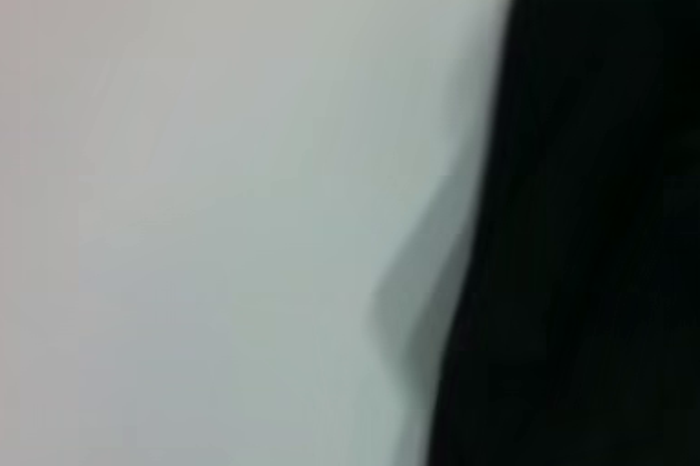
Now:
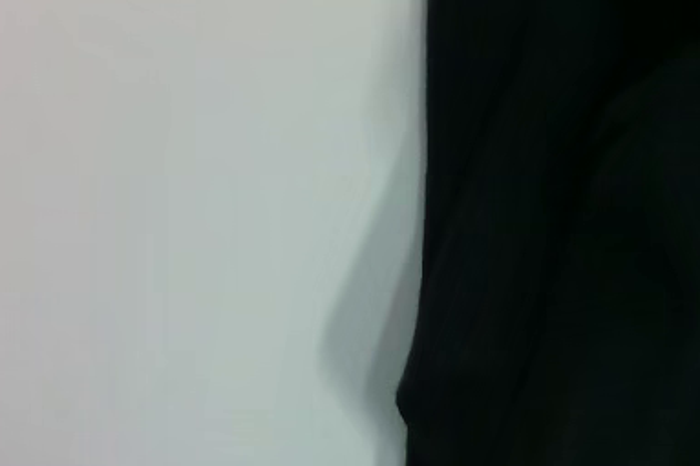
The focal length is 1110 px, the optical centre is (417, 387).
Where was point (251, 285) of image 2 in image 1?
[321, 232]
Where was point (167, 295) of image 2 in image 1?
[248, 221]
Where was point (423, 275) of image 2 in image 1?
[469, 261]
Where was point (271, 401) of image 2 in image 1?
[322, 343]
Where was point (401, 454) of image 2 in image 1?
[424, 420]
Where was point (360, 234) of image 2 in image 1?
[421, 210]
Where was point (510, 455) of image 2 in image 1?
[535, 438]
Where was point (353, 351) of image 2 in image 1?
[399, 315]
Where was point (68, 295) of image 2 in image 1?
[162, 197]
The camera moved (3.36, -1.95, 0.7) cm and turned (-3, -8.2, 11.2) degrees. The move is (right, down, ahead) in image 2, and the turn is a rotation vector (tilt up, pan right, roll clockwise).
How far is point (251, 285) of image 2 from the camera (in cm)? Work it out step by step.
Match in image 1: (321, 232)
Lens distortion: small
With the camera's turn undone = (321, 232) rotated by (3, 8.2, -11.2) degrees = (445, 180)
Shift in x = 445 - 251 = 194 px
Pixels from centre = 445 - 417 = 28 px
Depth = (focal length * move right - pixels from centre * move ahead) / shift = (1110 * 3.36 - 28 * 0.7) / 194 = (3729.6 - 19.6) / 194 = 3710 / 194 = 19.1 cm
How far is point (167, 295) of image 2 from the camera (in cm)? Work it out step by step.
Match in image 1: (248, 221)
Lens distortion: small
With the camera's turn undone = (248, 221) rotated by (3, 8.2, -11.2) degrees = (372, 185)
Shift in x = 372 - 167 = 205 px
Pixels from centre = 372 - 417 = -45 px
Depth = (focal length * move right - pixels from centre * move ahead) / shift = (1110 * 3.36 - (-45) * 0.7) / 205 = (3729.6 - (-31.5)) / 205 = 3761.1 / 205 = 18.3 cm
